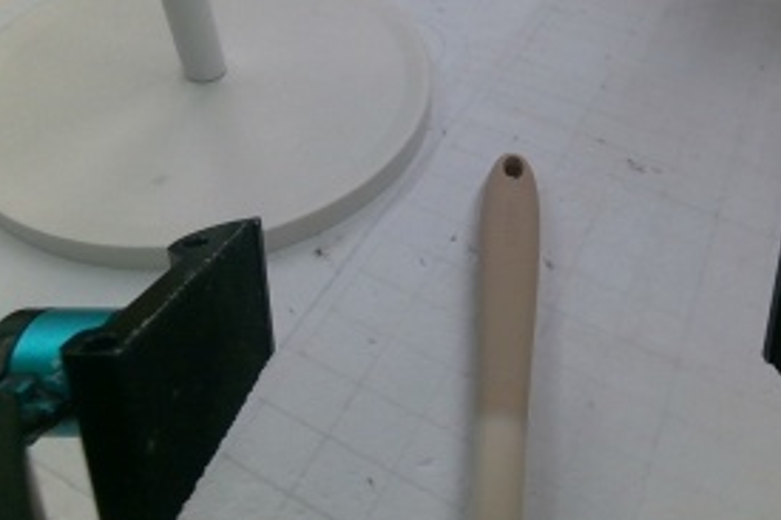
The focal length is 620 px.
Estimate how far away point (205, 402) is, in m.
0.079
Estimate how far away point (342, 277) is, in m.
0.232
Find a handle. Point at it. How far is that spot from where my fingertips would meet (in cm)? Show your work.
Where the fingertips would meet: pixel (510, 262), depth ≈ 11.4 cm
Handle: pixel (509, 265), depth ≈ 22.2 cm
Ahead = object depth − fingertip depth = 22.2 − 11.4 = 10.8 cm
Right of the fingertips ≈ 0.9 cm
Down from the fingertips ≈ 0.8 cm
Total distance = √(ahead² + right² + down²) = √(10.8² + 0.9² + 0.8²) = 10.9 cm
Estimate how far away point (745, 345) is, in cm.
22.7
